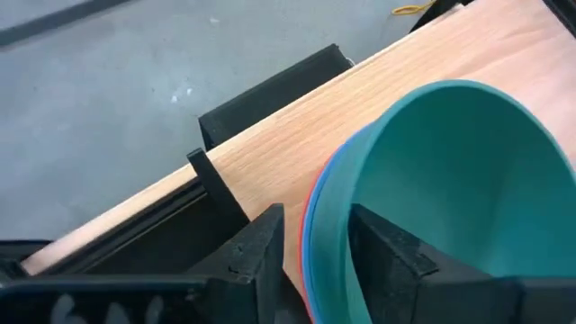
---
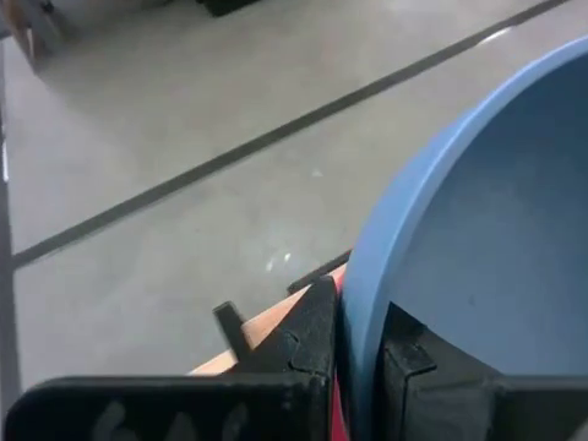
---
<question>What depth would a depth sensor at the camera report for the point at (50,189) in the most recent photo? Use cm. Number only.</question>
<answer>184.0</answer>
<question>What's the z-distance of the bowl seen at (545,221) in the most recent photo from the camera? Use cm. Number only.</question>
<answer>13.6</answer>
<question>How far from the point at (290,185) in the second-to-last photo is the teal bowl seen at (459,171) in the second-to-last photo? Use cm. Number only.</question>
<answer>11.3</answer>
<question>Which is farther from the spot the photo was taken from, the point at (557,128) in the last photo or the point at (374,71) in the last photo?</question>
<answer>point at (374,71) in the last photo</answer>
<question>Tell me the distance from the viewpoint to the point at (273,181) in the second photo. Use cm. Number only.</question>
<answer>158.3</answer>
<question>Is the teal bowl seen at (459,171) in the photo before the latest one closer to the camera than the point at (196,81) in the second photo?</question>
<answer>yes</answer>
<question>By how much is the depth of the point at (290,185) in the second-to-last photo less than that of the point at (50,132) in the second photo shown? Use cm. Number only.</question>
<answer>187.7</answer>
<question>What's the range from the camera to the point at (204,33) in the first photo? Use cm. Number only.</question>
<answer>129.3</answer>
